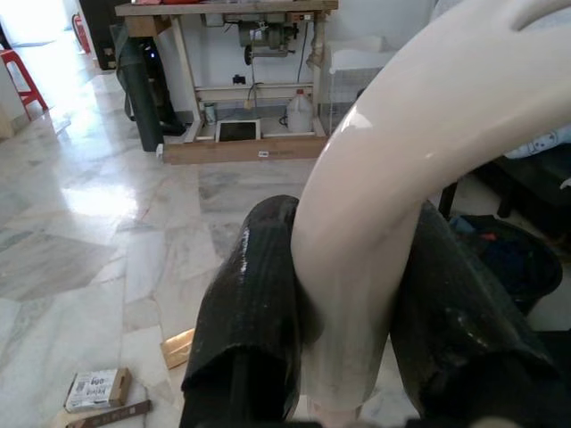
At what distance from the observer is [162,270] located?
123.3 cm

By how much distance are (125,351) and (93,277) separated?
35.7 cm

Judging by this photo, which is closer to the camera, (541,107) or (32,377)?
(541,107)

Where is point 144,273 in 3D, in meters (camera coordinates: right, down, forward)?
(-0.475, 0.215, 1.223)

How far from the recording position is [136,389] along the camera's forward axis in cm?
88.9

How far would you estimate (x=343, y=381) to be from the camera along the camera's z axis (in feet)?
0.281

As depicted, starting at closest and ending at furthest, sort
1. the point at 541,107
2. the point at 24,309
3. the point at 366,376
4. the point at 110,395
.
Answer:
the point at 541,107 → the point at 366,376 → the point at 110,395 → the point at 24,309

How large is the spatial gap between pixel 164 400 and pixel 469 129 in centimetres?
98.1

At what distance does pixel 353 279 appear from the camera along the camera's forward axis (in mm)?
60

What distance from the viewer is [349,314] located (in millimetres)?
66

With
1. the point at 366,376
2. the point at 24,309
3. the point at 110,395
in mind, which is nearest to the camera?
the point at 366,376

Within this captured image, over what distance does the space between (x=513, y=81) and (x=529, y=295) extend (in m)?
0.917

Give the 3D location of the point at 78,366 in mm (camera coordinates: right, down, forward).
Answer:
(-539, 411, 941)

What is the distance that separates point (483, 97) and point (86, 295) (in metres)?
1.302

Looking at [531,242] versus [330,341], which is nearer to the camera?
[330,341]

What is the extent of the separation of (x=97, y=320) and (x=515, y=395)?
3.914ft

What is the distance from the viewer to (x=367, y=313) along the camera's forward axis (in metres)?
0.067

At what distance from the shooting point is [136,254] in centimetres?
130.7

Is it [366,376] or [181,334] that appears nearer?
[366,376]

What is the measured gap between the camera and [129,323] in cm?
105.2

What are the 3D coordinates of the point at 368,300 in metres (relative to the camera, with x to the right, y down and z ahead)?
(0.015, 0.016, 0.064)

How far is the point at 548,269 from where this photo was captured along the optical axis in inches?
32.81
